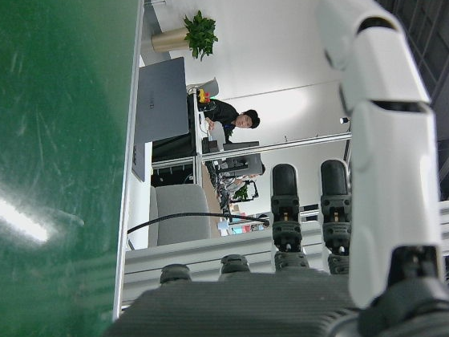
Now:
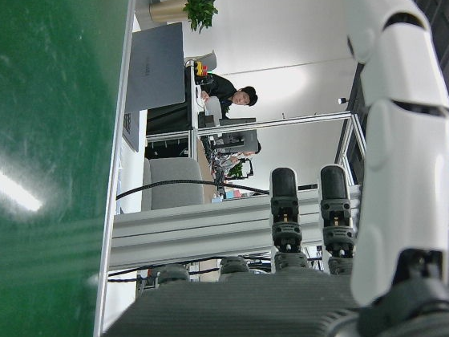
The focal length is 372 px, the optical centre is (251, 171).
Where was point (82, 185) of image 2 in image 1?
[99, 232]
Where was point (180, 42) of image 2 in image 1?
[182, 74]
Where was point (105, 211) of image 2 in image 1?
[120, 253]
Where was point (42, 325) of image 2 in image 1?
out of view
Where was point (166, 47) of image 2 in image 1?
[169, 81]
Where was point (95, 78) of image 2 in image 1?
[109, 130]
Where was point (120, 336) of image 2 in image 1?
on the gripper
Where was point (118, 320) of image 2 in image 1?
on the gripper
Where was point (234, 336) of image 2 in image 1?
on the gripper
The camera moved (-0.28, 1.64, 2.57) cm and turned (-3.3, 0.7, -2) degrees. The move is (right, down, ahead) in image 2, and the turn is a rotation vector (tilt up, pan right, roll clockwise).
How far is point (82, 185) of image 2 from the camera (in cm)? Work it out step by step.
Match in image 1: (99, 232)
Lens distortion: small
Corrected for the turn = (99, 232) rotated by (3.3, -0.7, 2) degrees = (93, 205)
Shift in y = 205 - 185 = 20 px
Pixels from centre = 205 - 171 = 34 px
Depth = (focal length × move down - pixels from centre × move ahead) / shift = (372 × 1.64 - 34 × 2.57) / 20 = (610.08 - 87.38) / 20 = 522.7 / 20 = 26.1 cm
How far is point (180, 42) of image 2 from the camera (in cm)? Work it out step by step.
Match in image 1: (182, 74)
Lens distortion: small
Corrected for the turn = (182, 74) rotated by (3.3, -0.7, 2) degrees = (180, 48)
Shift in y = 48 - 42 = 6 px, too small to triangulate
Depth by eye ≈ 113.9 cm
